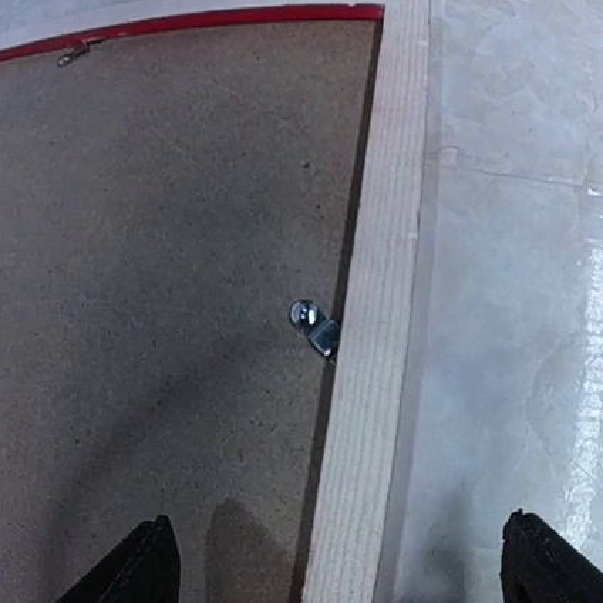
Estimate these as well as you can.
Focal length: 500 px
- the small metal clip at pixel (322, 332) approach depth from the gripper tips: 5.0 centimeters
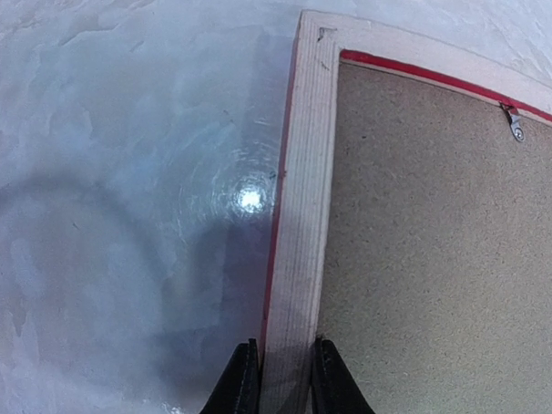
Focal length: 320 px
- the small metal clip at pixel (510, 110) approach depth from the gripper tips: 5.9 centimeters
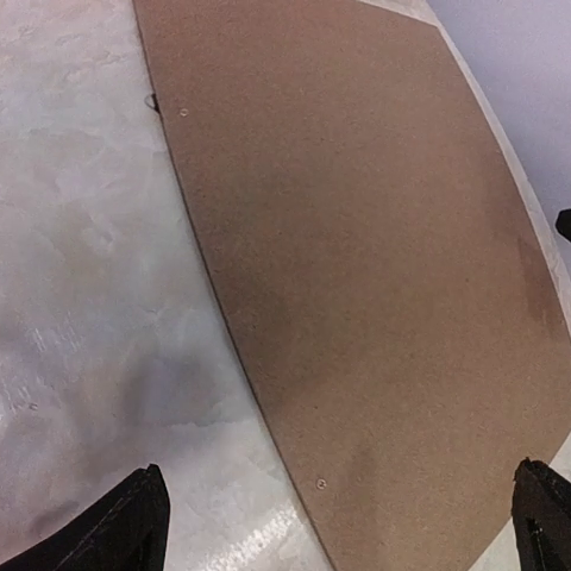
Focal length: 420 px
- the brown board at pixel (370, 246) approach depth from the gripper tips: 14.8 centimeters
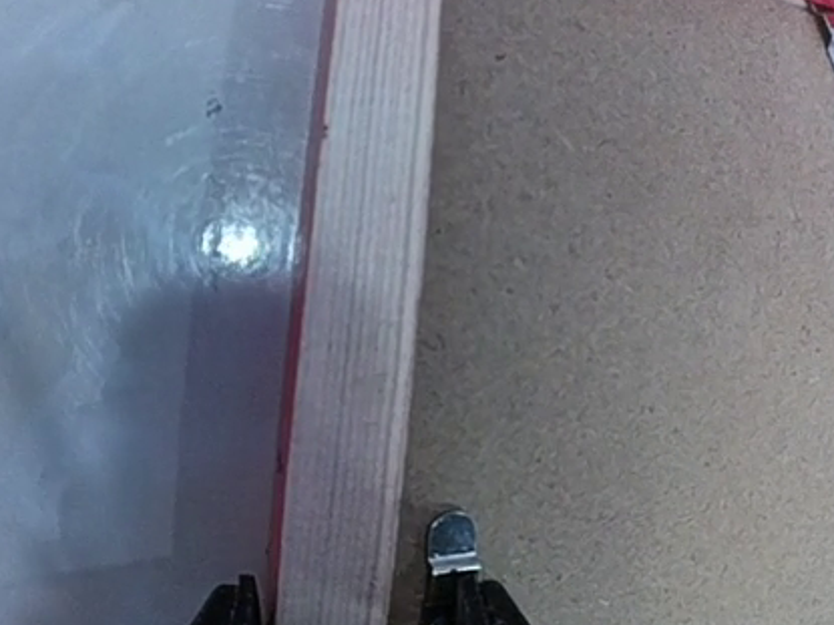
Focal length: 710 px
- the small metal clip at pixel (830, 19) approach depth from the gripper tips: 7.0 centimeters
